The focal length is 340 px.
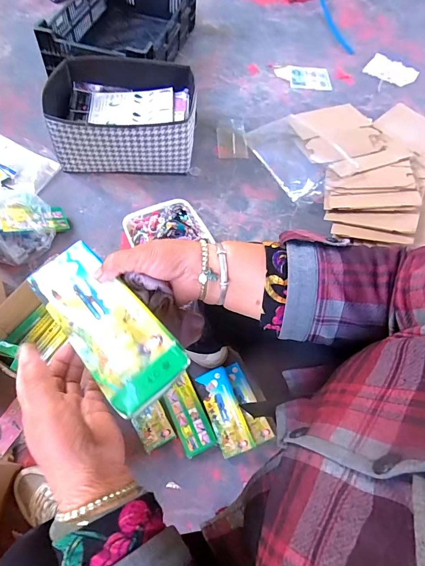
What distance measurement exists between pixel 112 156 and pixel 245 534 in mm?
1034

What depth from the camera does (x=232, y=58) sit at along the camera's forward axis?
154.9 cm

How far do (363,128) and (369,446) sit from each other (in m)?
1.237

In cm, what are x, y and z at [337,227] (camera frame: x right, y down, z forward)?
(36.2, -15.9, 102.8)

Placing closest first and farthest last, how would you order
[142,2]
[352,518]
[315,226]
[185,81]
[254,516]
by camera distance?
[352,518] < [254,516] < [315,226] < [185,81] < [142,2]

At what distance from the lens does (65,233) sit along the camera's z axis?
975 mm

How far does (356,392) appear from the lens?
255mm

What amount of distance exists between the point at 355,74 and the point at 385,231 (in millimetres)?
925

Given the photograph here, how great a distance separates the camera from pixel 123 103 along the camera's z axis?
118.6 cm

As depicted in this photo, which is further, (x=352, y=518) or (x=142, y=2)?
(x=142, y=2)

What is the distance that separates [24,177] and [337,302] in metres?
1.094

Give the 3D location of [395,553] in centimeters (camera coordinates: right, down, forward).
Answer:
(9.0, 13.4, 16.6)

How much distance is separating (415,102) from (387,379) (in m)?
1.623

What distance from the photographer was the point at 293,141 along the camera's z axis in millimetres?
1219

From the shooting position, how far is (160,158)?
43.02 inches

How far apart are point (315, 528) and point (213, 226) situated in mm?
903

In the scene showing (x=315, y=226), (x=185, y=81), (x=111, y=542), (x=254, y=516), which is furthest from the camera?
(x=185, y=81)

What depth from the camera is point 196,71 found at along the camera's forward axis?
4.778 feet

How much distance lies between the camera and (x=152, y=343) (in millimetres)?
277

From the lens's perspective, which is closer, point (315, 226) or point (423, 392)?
point (423, 392)

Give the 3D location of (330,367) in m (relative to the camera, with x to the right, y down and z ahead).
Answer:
(0.134, 0.098, 0.393)

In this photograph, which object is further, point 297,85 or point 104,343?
point 297,85

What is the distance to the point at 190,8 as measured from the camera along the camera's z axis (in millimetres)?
1540
